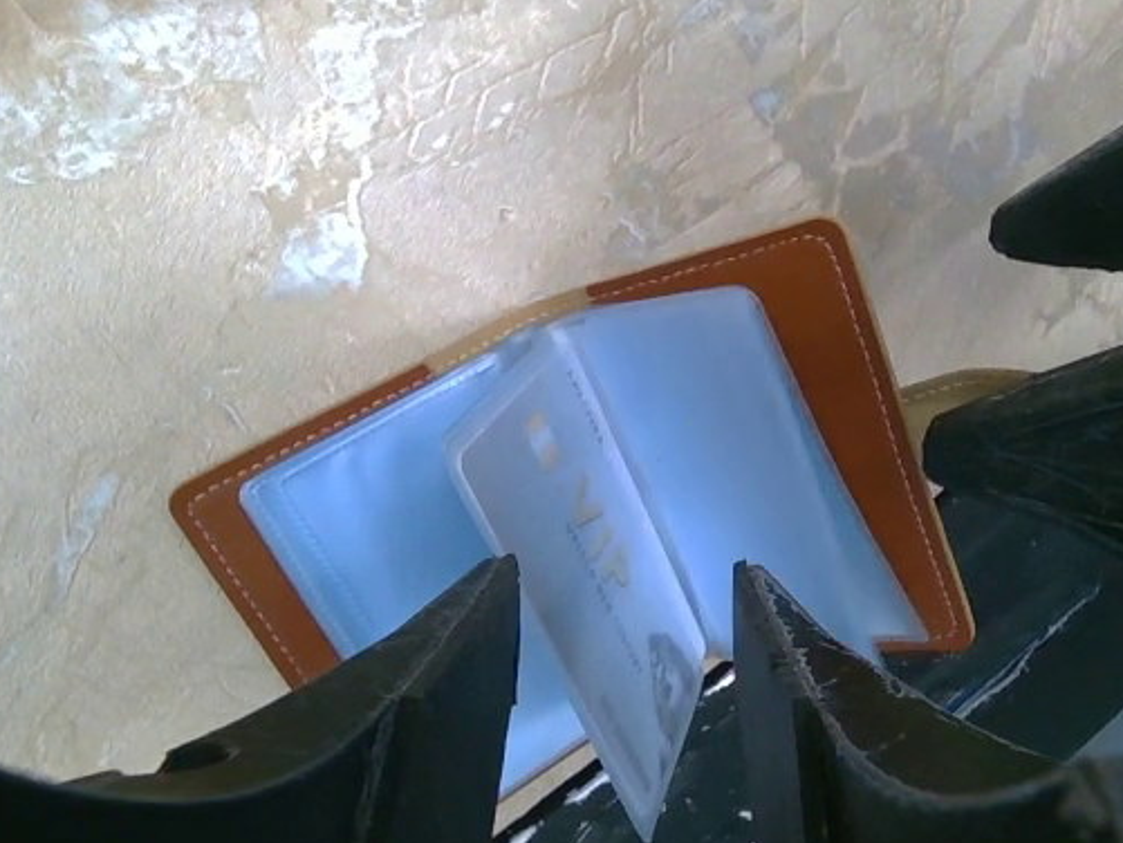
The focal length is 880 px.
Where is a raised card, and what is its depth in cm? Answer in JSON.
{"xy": [577, 539], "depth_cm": 17.3}
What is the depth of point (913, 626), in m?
0.183
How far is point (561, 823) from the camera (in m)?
0.223
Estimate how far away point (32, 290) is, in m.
0.159
